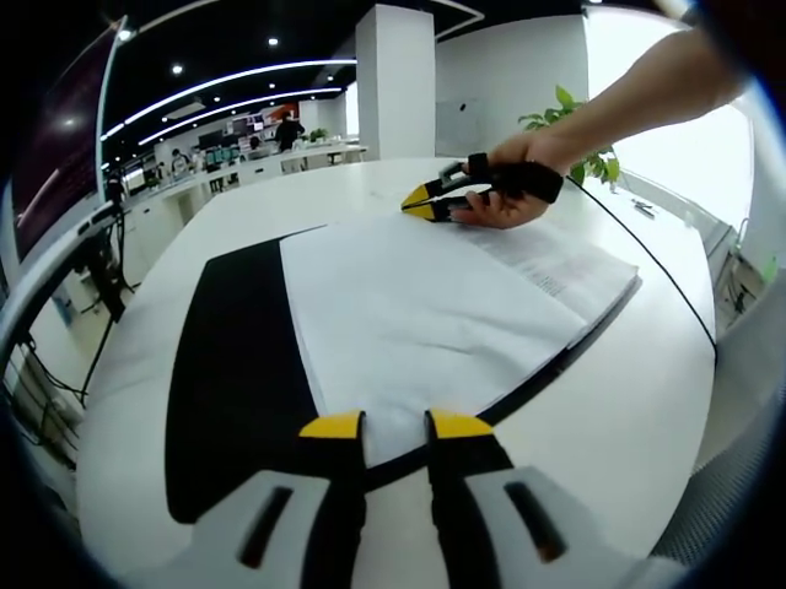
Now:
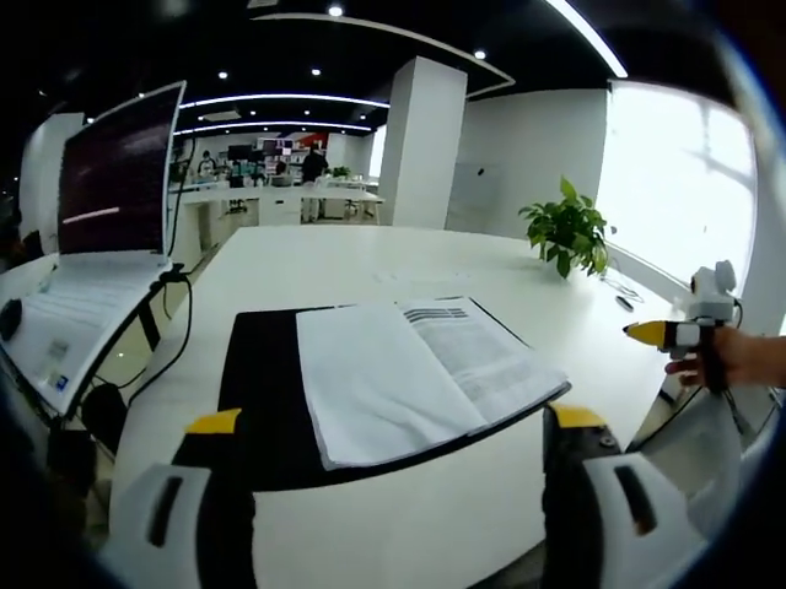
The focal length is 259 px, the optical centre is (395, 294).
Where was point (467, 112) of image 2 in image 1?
[438, 52]
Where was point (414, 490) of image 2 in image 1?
[522, 463]
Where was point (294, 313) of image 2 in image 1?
[277, 241]
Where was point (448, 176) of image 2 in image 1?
[430, 115]
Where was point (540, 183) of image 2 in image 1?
[528, 107]
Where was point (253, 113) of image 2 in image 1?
[217, 99]
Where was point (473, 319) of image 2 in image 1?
hidden
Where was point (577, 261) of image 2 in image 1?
[589, 170]
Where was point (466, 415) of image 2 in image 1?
[558, 316]
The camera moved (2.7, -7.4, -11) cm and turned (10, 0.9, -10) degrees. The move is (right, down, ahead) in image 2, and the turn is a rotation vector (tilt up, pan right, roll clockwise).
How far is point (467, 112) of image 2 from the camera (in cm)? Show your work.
Match in image 1: (438, 52)
Lens distortion: too large to triangulate
Estimated depth ≈ 341.6 cm
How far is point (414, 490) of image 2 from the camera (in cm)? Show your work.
Match in image 1: (522, 463)
Lens distortion: too large to triangulate
Estimated depth ≈ 19.0 cm
